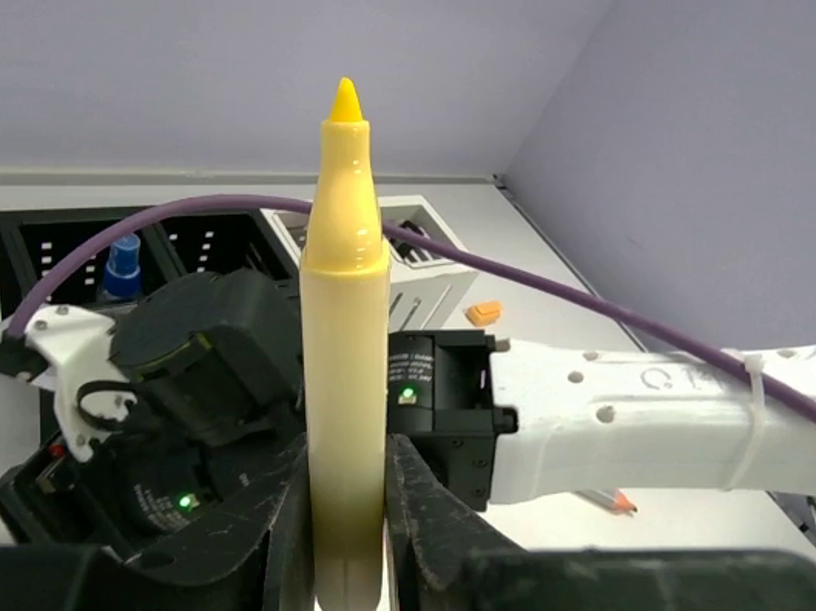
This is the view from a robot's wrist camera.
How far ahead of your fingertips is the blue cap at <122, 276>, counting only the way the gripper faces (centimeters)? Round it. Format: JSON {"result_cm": 21}
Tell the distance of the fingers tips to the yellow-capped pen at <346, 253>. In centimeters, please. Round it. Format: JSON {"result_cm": 7}
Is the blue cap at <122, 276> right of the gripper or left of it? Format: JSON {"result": "left"}
